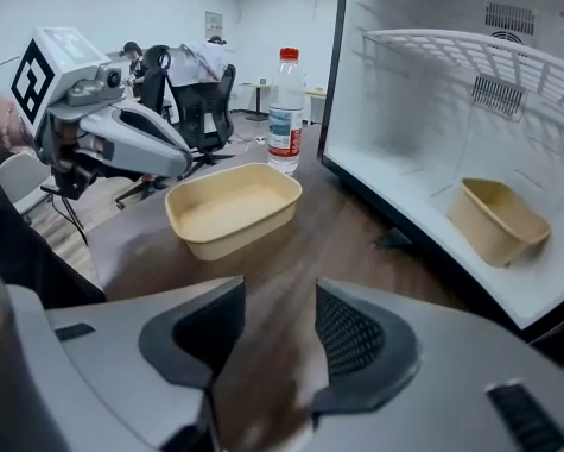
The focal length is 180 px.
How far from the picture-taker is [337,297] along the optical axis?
0.289 ft

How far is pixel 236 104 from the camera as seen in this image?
133.60 inches

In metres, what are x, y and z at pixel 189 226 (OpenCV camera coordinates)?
(-0.125, 0.004, 0.230)

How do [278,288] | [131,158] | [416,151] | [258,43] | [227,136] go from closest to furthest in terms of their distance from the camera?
[131,158] < [278,288] < [416,151] < [227,136] < [258,43]

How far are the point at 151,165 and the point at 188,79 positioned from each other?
1294mm

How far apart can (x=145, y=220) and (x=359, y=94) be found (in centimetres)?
40.6

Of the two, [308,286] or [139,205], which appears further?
[139,205]

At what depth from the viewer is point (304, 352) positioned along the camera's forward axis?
0.146 metres

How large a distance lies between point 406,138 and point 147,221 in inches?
20.86

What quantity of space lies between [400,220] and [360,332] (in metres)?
0.191

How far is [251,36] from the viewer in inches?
96.16

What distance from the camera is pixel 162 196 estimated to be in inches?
10.87

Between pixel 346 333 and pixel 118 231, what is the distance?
0.997ft

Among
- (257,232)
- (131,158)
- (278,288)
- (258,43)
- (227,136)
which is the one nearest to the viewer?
(131,158)

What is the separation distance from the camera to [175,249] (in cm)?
20.9

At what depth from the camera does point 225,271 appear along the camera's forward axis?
0.645ft

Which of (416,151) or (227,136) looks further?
(227,136)

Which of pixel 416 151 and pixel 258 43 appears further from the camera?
pixel 258 43

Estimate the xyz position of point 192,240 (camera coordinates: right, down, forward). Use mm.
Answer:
(-87, 16, 168)

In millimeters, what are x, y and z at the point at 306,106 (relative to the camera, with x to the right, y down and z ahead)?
(481, -2247, 2909)

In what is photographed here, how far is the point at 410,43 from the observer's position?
5.66 inches

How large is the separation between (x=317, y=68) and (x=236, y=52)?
6.635ft

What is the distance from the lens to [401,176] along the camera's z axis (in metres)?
0.257
